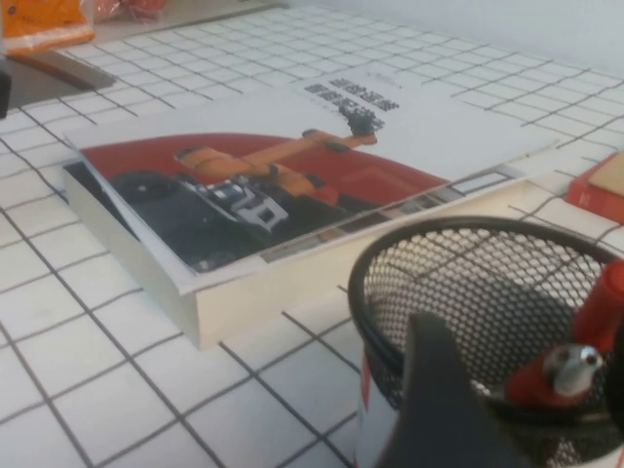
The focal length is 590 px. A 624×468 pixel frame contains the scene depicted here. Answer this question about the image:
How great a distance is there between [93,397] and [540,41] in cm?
71.0

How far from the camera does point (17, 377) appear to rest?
278mm

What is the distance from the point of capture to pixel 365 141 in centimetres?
42.0

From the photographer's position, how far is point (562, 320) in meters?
0.202

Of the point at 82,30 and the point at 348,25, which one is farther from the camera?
the point at 348,25

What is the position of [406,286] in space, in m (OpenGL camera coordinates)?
(0.036, -0.016, -0.207)

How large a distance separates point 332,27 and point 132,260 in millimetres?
666

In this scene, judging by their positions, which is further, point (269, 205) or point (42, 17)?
point (42, 17)

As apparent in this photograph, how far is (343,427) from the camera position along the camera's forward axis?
0.827 ft

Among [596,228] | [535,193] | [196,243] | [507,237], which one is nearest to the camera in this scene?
[507,237]

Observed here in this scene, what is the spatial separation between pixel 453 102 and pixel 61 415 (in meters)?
0.372

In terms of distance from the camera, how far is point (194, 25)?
2.999 ft

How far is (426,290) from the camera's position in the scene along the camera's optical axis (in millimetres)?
213

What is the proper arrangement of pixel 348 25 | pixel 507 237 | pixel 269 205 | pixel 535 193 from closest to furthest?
1. pixel 507 237
2. pixel 269 205
3. pixel 535 193
4. pixel 348 25

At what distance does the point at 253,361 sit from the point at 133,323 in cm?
7.1

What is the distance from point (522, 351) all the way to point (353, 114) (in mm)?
287

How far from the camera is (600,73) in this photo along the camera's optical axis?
27.57 inches

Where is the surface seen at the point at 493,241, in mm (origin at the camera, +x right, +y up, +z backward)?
(66, 0, -207)

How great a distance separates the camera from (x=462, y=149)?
409 millimetres

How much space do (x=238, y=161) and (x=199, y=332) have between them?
0.472ft

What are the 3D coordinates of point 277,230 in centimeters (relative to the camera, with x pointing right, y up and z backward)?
(-1.5, 0.6, -32.0)

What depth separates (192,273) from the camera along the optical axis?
0.285 metres

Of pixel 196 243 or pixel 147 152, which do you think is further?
pixel 147 152
